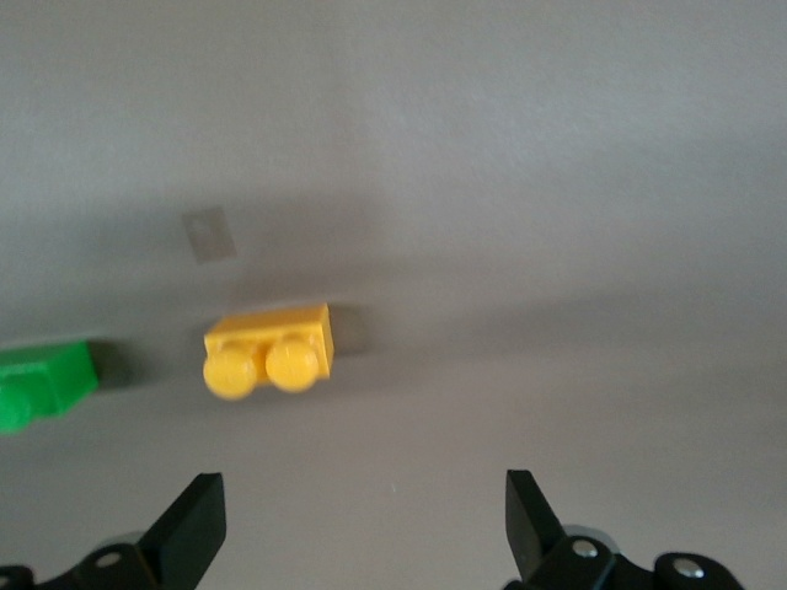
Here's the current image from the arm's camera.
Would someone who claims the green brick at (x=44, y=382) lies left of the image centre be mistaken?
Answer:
no
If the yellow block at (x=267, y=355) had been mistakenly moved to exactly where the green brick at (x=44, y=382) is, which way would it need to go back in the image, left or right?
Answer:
right
